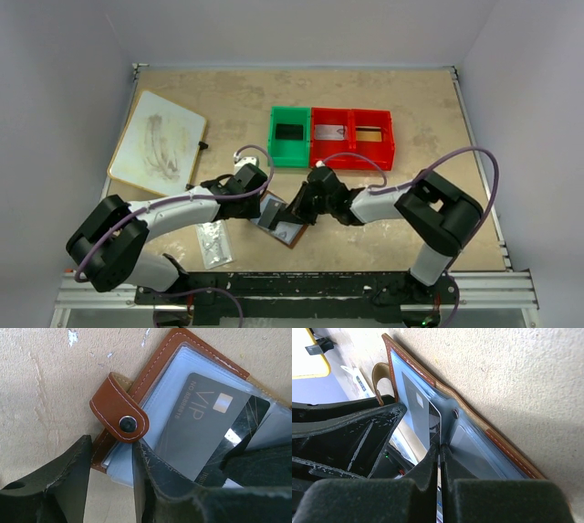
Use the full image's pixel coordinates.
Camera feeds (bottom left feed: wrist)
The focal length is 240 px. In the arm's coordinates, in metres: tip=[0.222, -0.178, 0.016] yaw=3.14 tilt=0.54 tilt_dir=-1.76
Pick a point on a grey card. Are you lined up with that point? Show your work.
Grey card: at (202, 428)
Spot straight below the gripper: (111, 439)
Offset right in the image ≈ 0.056 m
Offset up in the image ≈ 0.008 m
Image right, in the arm's axes = (cos(yaw), sin(yaw)) = (cos(3.14), sin(3.14)) = (-1.000, 0.002)
Image up, in the arm's axes = (-sin(yaw), cos(yaw)) = (-0.002, -1.000)
Move = offset right · image right + offset up · image up = 0.056 · (-1.000, 0.002) + 0.008 · (-0.002, -1.000) = (-0.056, -0.008) m
Target = tip + move = (0.222, -0.178) + (-0.056, -0.008) = (0.166, -0.186) m
Length of the move = √((-0.056)² + (-0.008)²) = 0.057 m
Lined up (within 0.02 m)? 0.057 ≥ 0.02, so no
